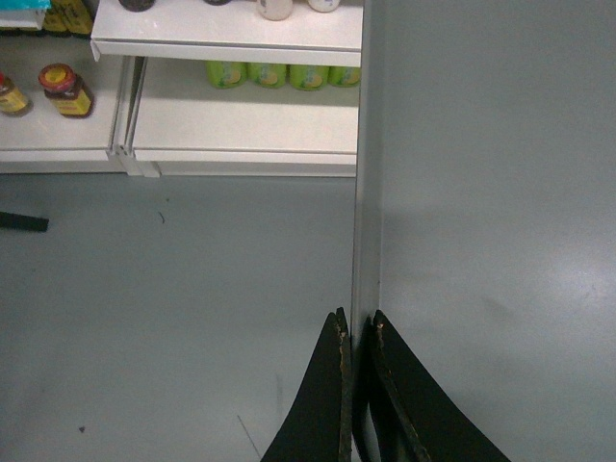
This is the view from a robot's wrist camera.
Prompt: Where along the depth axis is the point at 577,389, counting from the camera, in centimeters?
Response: 10.6 cm.

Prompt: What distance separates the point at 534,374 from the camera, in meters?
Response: 0.102 m.

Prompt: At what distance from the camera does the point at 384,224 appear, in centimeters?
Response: 11.2 cm.

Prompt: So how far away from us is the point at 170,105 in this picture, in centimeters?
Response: 93.4 cm.

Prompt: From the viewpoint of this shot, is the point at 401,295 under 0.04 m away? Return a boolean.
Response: False

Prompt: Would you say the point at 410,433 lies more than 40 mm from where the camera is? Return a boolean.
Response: True

